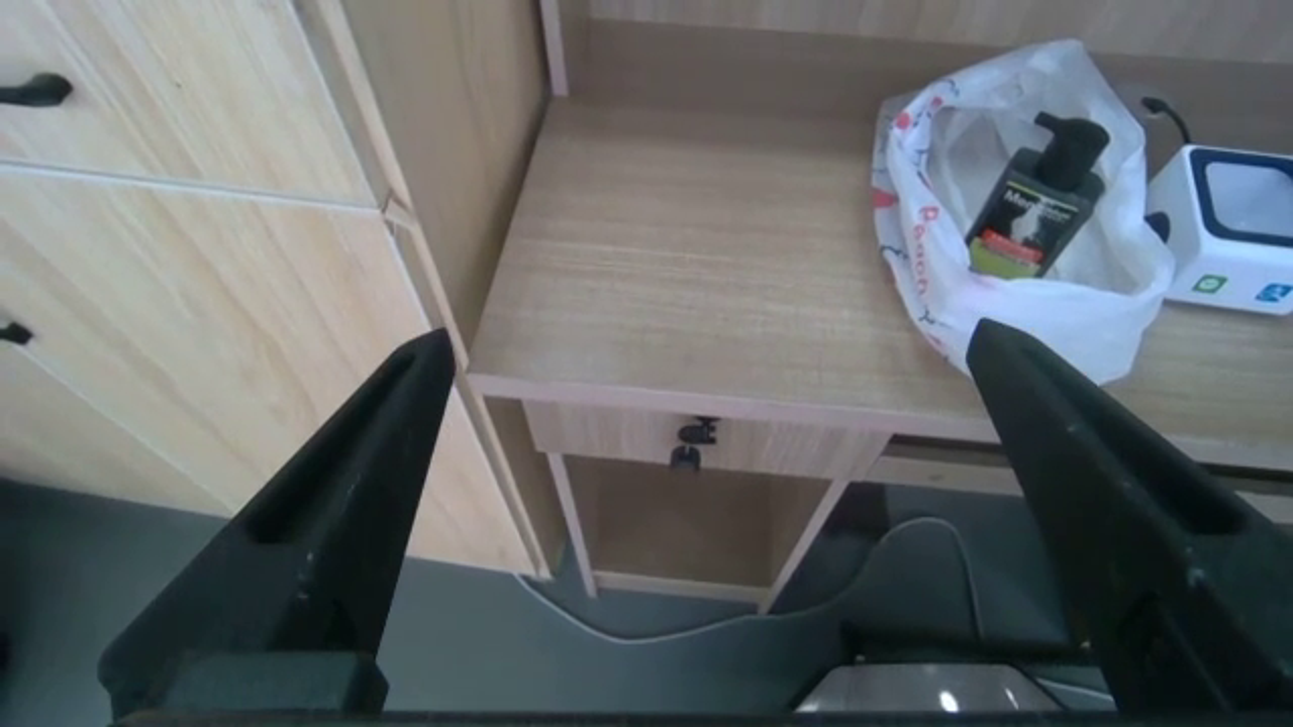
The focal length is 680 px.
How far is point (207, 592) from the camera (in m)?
0.075
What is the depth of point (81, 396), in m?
0.723
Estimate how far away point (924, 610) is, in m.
1.062
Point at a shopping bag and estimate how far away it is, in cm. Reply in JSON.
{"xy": [944, 287], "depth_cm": 42.7}
